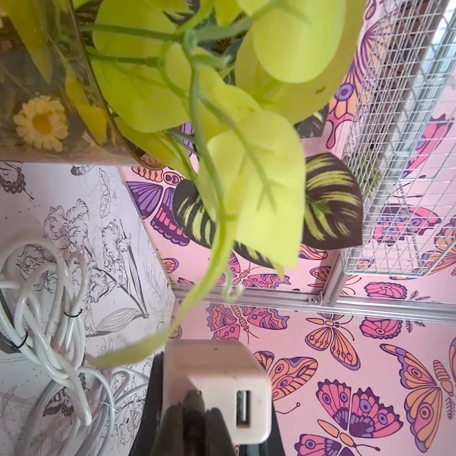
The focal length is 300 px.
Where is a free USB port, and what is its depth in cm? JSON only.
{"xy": [240, 408], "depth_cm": 10.6}
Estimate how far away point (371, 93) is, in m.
0.353
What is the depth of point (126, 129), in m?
0.153
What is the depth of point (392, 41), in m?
0.306
